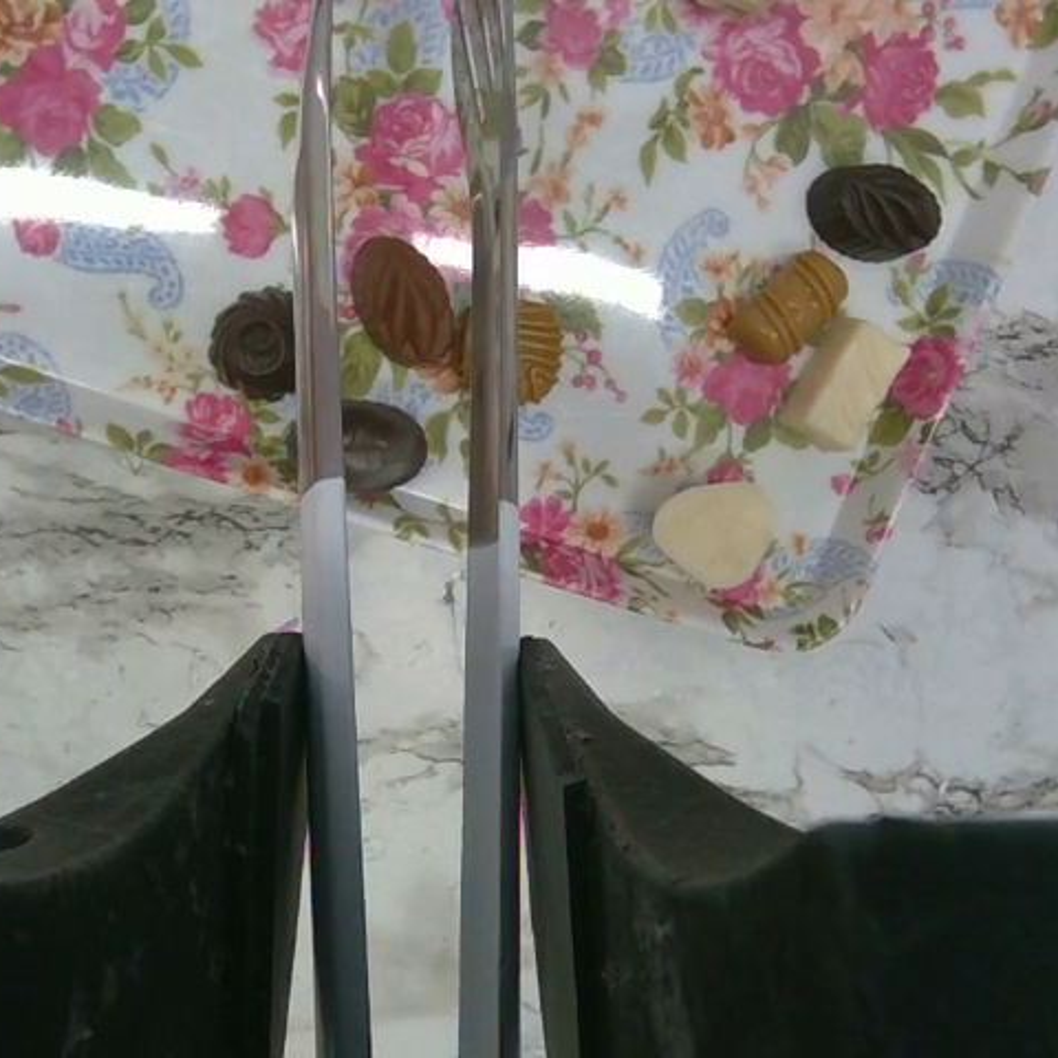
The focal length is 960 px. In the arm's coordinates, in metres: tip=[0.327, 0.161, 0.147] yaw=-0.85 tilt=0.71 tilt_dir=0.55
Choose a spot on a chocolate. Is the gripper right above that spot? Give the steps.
Chocolate: at (402, 298)
Going straight down, the gripper lands at: (372, 530)
Error right in the image ≈ 0.008 m
Error up in the image ≈ 0.061 m
Image right, in the arm's axes = (cos(yaw), sin(yaw)) = (cos(-0.85), sin(-0.85)) = (0.660, -0.751)
Image up, in the arm's axes = (-sin(yaw), cos(yaw)) = (0.751, 0.660)
Move = error right * image right + error up * image up = 0.008 * (0.660, -0.751) + 0.061 * (0.751, 0.660) = (0.051, 0.034) m
Goal = tip + move = (0.327, 0.161) + (0.051, 0.034) = (0.378, 0.195) m
Length of the move = sqrt(0.051^2 + 0.034^2) = 0.061 m
Lined up (within 0.02 m)? 0.061 >= 0.02, so no
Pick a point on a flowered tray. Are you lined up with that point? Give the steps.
Flowered tray: at (82, 243)
Going straight down, the gripper lands at: (372, 530)
Error right in the image ≈ -0.072 m
Error up in the image ≈ 0.077 m
Image right, in the arm's axes = (cos(yaw), sin(yaw)) = (cos(-0.85), sin(-0.85)) = (0.660, -0.751)
Image up, in the arm's axes = (-sin(yaw), cos(yaw)) = (0.751, 0.660)
Move = error right * image right + error up * image up = -0.072 * (0.660, -0.751) + 0.077 * (0.751, 0.660) = (0.010, 0.105) m
Goal = tip + move = (0.327, 0.161) + (0.010, 0.105) = (0.337, 0.266) m
Length of the move = sqrt(0.010^2 + 0.105^2) = 0.105 m
Lined up (within 0.02 m)? 0.105 >= 0.02, so no
